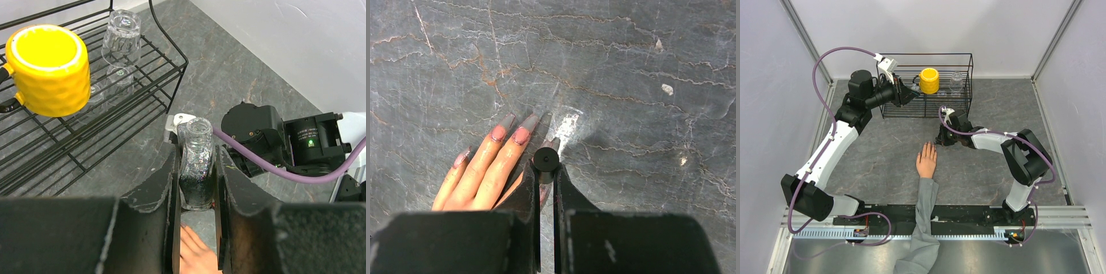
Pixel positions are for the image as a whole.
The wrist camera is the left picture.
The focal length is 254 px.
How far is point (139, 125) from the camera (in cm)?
52.8
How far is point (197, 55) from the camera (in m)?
0.702
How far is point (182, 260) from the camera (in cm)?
40.6
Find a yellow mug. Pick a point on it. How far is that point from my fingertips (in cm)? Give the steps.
Where the fingertips would meet: at (199, 152), depth: about 14.9 cm
Yellow mug: at (48, 68), depth: about 27.4 cm
Ahead = object depth - fingertip depth = 27.4 - 14.9 = 12.5 cm
Right of the fingertips: about -16.8 cm
Down from the fingertips: about -7.6 cm
Distance = sqrt(ahead^2 + right^2 + down^2) = sqrt(12.5^2 + (-16.8)^2 + (-7.6)^2) = 22.3 cm
